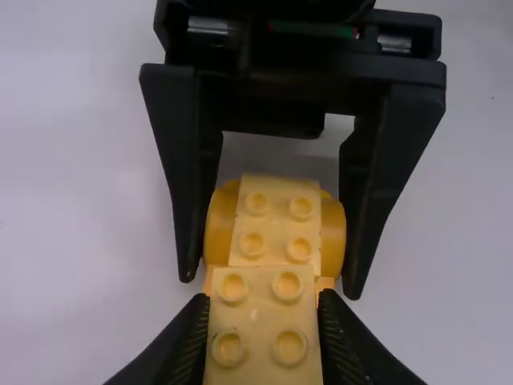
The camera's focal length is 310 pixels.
Only counting the approach direction, the similar block @ (275, 216) is forward of the fingertip plane by 3.0 centimetres.
The gripper-frame vertical offset from the gripper line to the similar block @ (275, 216) comes out to 1.5 centimetres up.
Centering the claw on the pale yellow four-stud block @ (261, 321) means moving it 0.1 centimetres left and 0.0 centimetres down.
Seen from the wrist camera, the similar block @ (275, 216) is offset from the fingertips by 0.4 centimetres right.
